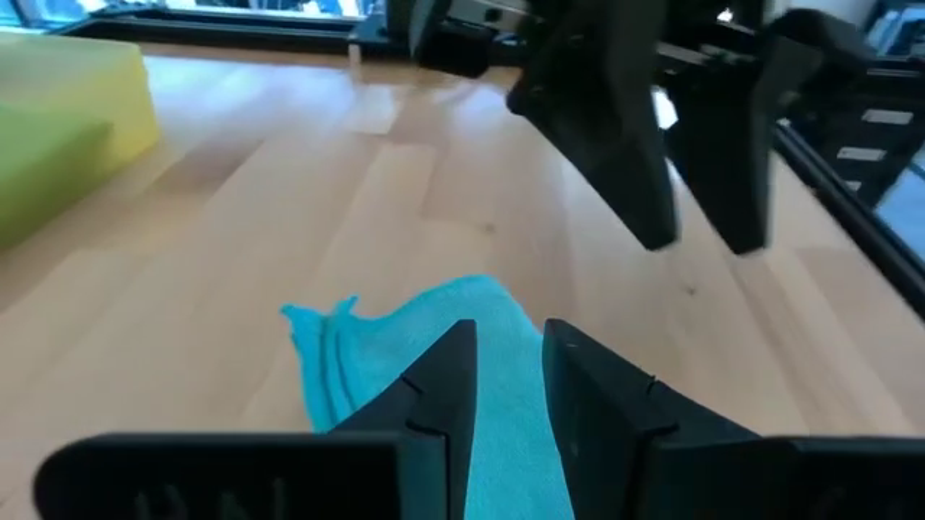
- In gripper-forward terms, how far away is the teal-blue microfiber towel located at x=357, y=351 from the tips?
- ~3.4 in.
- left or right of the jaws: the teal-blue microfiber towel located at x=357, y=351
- Left.
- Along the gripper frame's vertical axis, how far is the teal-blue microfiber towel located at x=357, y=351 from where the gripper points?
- Down 2.1 in.
